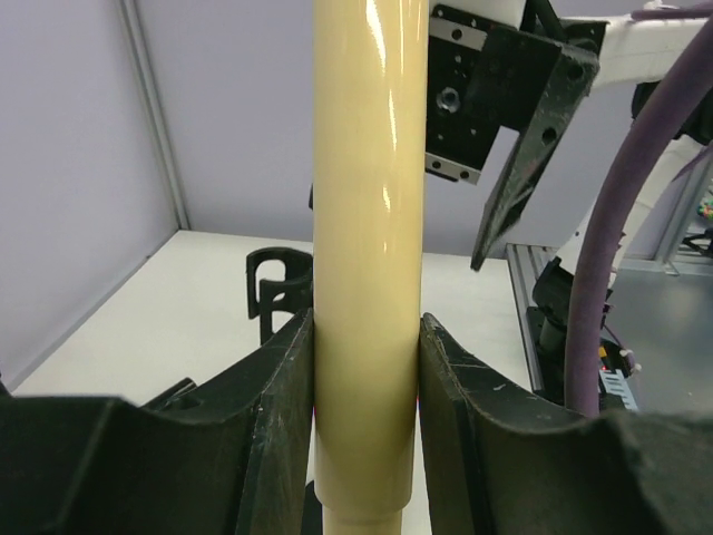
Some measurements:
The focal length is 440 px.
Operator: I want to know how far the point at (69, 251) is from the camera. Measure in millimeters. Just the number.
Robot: 709
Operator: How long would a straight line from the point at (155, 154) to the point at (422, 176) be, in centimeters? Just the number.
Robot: 92.5
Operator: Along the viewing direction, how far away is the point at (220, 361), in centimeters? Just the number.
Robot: 63.8
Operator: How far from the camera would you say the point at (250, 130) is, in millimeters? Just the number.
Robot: 869
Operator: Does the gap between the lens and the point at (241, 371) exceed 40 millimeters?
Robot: yes
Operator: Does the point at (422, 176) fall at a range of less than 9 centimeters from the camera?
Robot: no
